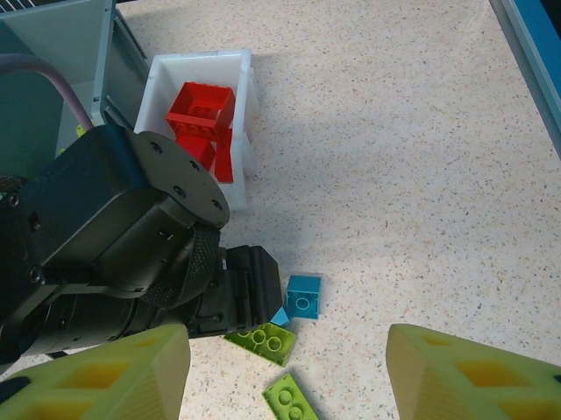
<question>tool tip to the small blue lego at <302, 290>, distance please</question>
<answer>approx. 23.8 cm</answer>
<question>tool tip to the white bin at <216, 67>, distance please</question>
<answer>approx. 38.7 cm</answer>
